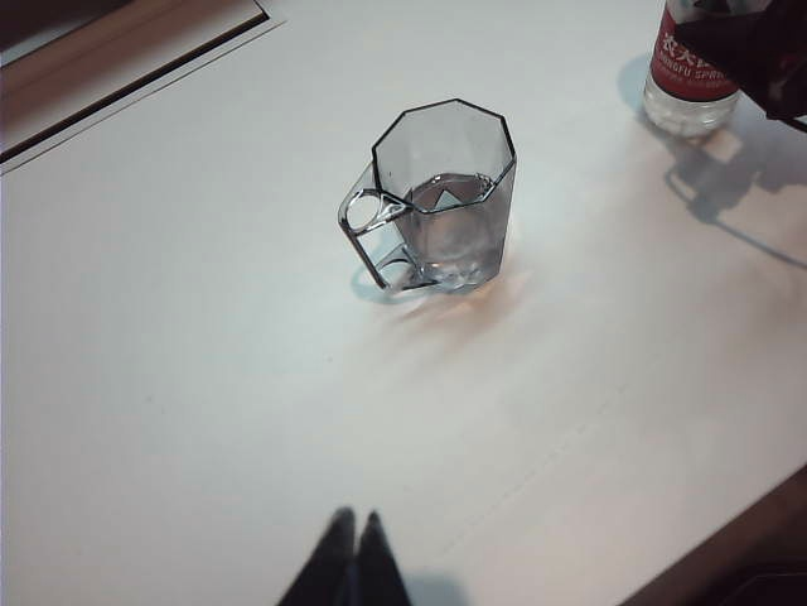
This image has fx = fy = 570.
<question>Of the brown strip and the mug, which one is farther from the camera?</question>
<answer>brown strip</answer>
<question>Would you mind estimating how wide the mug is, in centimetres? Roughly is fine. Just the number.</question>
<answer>9</answer>
